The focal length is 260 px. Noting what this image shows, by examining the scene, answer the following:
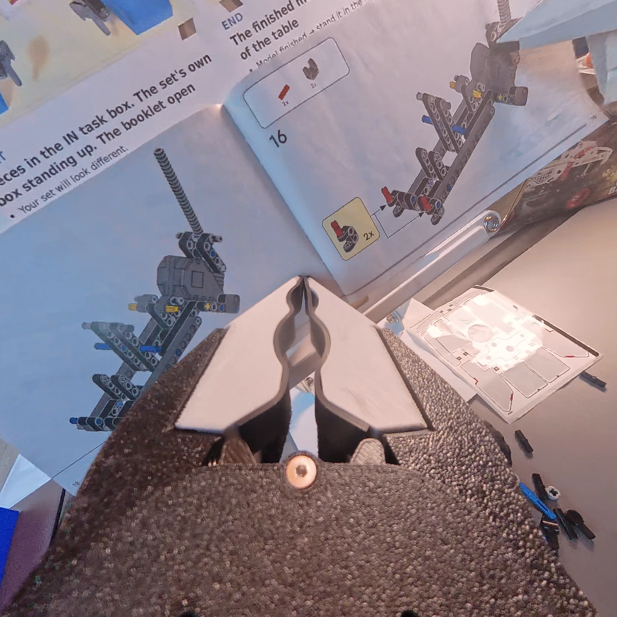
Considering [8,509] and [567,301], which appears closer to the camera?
[567,301]

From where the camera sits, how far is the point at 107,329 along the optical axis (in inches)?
5.13

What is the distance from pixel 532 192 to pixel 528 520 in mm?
403

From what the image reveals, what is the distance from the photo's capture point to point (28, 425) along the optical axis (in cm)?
13.8

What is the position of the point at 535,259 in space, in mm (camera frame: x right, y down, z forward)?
(279, -60, 317)

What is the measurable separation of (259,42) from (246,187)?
7.0 centimetres

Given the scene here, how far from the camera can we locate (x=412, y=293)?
0.155 meters

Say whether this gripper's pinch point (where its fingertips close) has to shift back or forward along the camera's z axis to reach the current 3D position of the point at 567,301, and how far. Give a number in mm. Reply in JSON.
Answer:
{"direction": "forward", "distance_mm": 119}

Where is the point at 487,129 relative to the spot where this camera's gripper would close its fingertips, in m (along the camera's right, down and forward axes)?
(0.108, -0.094, 0.004)

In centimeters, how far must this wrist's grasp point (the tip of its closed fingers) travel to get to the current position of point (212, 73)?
11.3

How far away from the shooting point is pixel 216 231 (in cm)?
12.9

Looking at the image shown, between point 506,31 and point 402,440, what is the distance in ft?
0.732

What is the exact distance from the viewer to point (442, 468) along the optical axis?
0.057 meters

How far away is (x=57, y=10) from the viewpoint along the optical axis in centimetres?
10.9

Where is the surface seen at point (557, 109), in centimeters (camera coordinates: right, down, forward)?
(15.8, -12.6, 16.4)

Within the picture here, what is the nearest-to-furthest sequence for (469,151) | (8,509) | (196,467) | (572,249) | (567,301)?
(196,467) → (469,151) → (567,301) → (572,249) → (8,509)

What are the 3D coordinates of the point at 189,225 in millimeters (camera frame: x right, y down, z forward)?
(-57, -40, 125)

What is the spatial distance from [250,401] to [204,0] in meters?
0.177

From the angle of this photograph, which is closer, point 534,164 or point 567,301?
point 534,164

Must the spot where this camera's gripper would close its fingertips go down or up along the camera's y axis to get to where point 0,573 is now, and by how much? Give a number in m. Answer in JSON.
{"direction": "down", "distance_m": 0.348}

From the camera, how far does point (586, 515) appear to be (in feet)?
0.581

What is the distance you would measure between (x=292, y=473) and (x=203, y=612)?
2.2 cm

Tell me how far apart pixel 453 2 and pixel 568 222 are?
0.326 m

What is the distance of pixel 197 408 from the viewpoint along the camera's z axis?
0.225 feet

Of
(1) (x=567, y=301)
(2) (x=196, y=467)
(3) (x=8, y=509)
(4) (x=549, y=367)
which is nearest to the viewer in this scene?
(2) (x=196, y=467)

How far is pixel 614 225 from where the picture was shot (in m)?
0.304

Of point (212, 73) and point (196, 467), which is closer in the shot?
point (196, 467)
